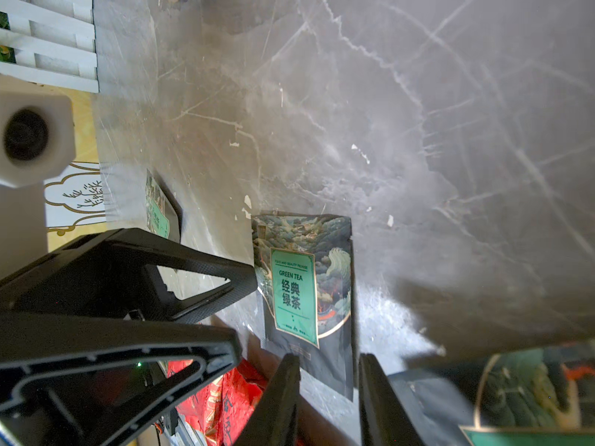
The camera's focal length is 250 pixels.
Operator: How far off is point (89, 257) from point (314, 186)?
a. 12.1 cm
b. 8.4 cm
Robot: a.
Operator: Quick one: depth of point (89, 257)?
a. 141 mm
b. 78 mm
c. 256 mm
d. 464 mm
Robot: a.
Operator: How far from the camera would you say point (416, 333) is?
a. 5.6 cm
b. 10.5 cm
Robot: b.
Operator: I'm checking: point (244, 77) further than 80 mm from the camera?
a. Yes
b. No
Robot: a.
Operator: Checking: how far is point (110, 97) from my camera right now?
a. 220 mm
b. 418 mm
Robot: b.
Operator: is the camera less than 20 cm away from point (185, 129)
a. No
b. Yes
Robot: a.
